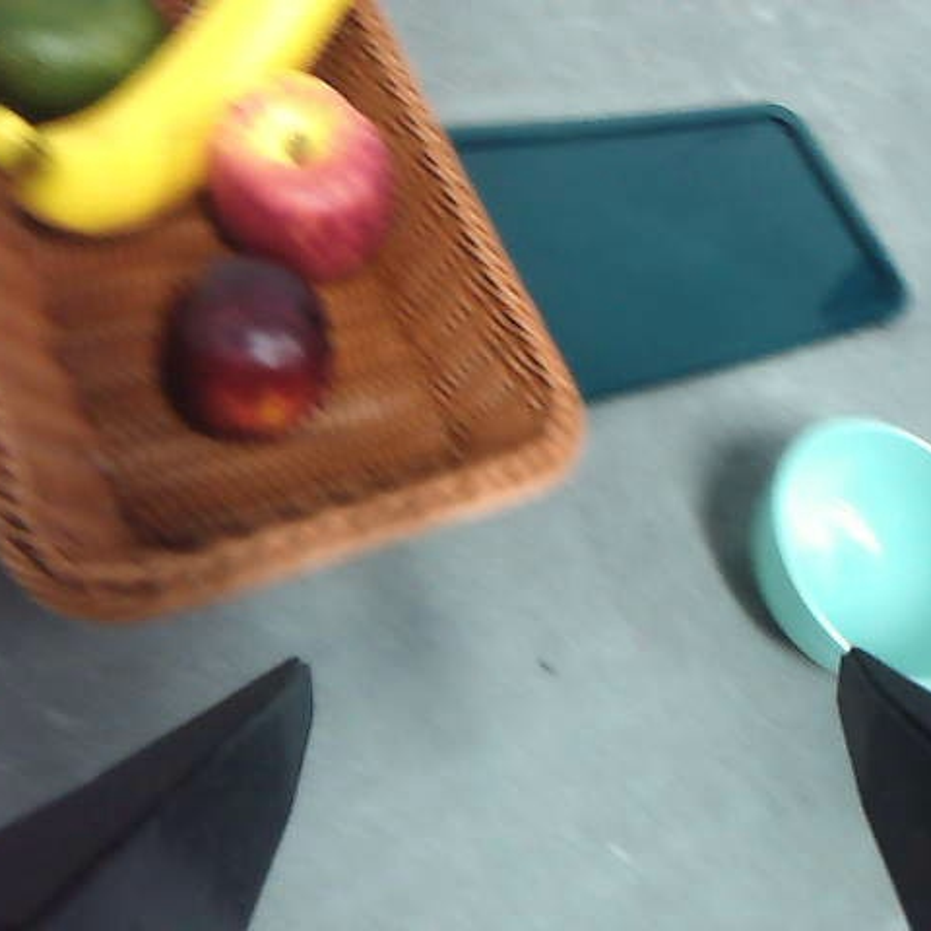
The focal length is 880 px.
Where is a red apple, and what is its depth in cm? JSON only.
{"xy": [301, 175], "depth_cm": 32.9}
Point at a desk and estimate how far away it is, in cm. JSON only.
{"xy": [584, 641], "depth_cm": 37.0}
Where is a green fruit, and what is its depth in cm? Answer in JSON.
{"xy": [43, 41], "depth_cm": 33.3}
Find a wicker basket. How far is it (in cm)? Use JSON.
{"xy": [507, 369], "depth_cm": 35.5}
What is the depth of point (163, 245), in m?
0.369
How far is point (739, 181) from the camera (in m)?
0.528
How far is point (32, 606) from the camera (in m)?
0.304
